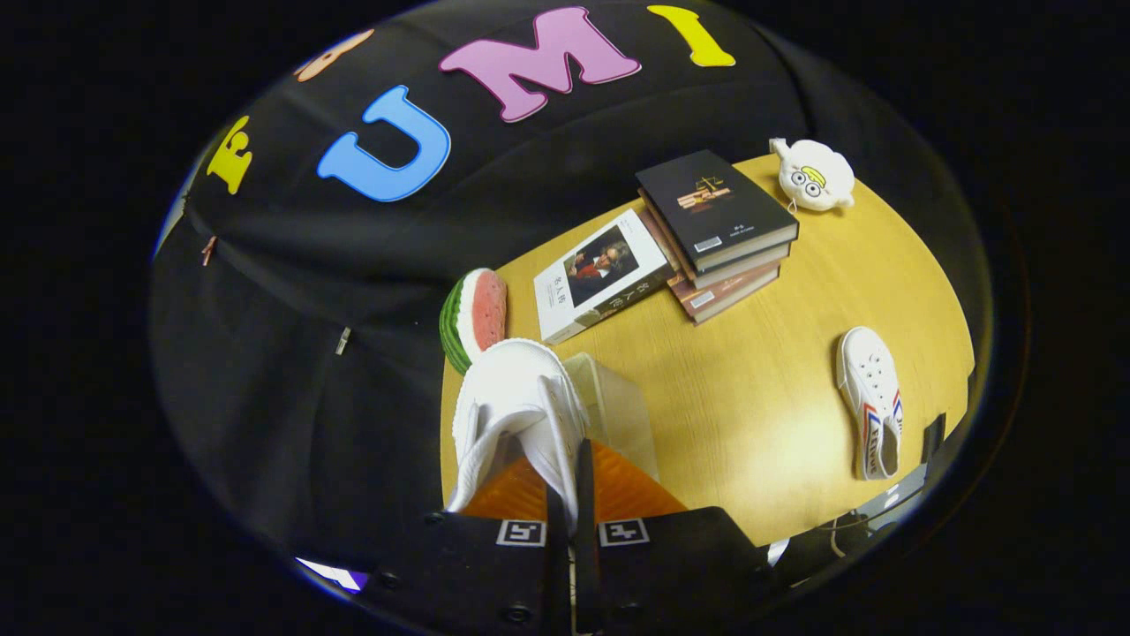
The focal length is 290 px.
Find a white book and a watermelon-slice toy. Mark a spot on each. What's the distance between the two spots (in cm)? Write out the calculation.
White book: pixel (601, 276), depth ≈ 46.8 cm
Watermelon-slice toy: pixel (475, 319), depth ≈ 51.4 cm
Offset in the image plane ≈ 24.0 cm
Depth offset = 51.4 − 46.8 = 4.6 cm
Total distance = √(offset in the image plane² + depth offset²) = √(24.0² + 4.6²) = 24.4 cm
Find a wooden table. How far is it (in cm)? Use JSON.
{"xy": [750, 388], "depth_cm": 33.0}
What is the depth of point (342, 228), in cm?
55.7
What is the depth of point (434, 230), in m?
0.657
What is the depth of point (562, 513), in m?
0.079
